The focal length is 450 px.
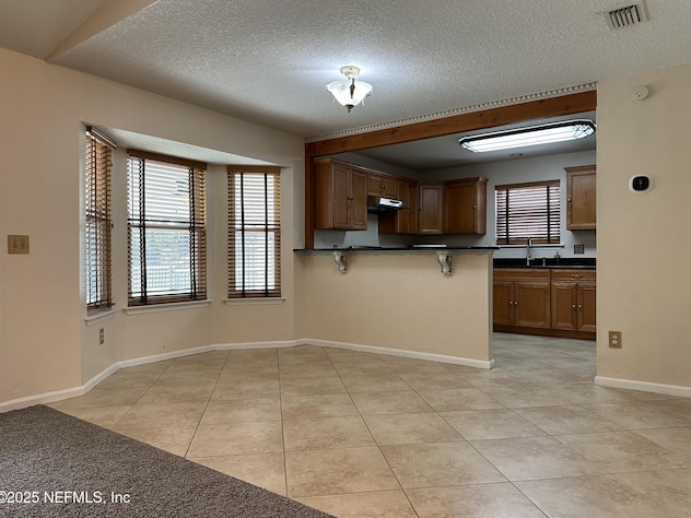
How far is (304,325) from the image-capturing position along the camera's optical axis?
526 cm

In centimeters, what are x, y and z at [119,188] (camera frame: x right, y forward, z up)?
(-204, 411, 64)

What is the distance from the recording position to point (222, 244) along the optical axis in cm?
488

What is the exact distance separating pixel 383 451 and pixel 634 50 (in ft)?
9.83

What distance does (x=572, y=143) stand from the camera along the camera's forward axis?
5.54 meters

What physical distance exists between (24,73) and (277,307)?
304 centimetres

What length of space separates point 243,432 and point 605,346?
2790mm

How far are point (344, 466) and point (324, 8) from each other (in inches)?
93.9

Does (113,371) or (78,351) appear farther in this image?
(113,371)

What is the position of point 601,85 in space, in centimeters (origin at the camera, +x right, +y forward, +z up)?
(198, 352, 134)

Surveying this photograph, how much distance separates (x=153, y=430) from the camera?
2620mm

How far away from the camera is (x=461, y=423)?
2.73 metres

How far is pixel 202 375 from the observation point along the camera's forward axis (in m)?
3.85

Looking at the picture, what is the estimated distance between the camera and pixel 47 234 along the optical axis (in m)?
3.16

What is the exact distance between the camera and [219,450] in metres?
2.34

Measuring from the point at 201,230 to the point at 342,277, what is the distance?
5.20 ft

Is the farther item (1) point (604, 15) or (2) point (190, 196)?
(2) point (190, 196)

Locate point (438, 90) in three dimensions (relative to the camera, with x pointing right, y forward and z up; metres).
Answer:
(0.77, 3.75, 1.39)

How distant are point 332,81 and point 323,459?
270 centimetres

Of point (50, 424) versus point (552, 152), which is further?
point (552, 152)

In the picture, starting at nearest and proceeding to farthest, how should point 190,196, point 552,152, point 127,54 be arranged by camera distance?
point 127,54, point 190,196, point 552,152

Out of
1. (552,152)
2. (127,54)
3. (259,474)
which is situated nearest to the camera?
(259,474)

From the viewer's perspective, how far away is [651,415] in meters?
2.85
